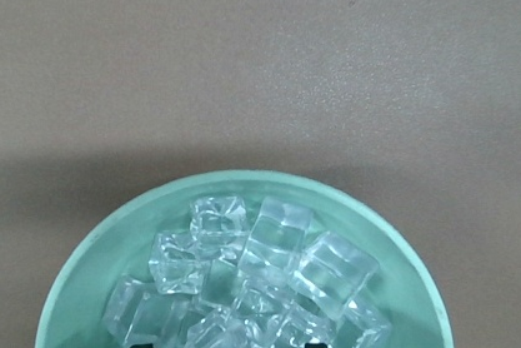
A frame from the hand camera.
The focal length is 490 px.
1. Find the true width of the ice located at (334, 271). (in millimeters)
About 23 mm
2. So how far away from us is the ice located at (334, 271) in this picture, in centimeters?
About 17 cm
